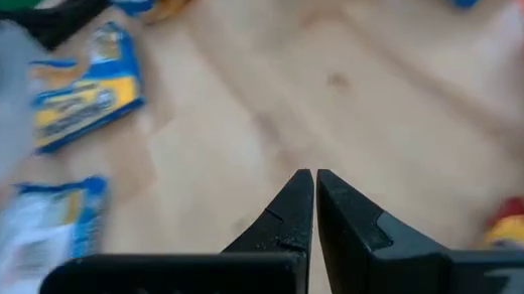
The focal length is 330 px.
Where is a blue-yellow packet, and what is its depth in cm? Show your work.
Location: (92, 93)
Endpoints: (33, 110), (136, 58)
Size in pixels = sqrt((136 - 33)^2 + (110 - 58)^2) = 115 px
Real size: about 11.7 cm
Depth = focal length * real size / size in pixels = 330 * 11.7 / 115 = 33.6 cm
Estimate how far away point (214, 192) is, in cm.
25.3
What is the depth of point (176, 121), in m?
0.306
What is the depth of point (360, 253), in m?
0.061
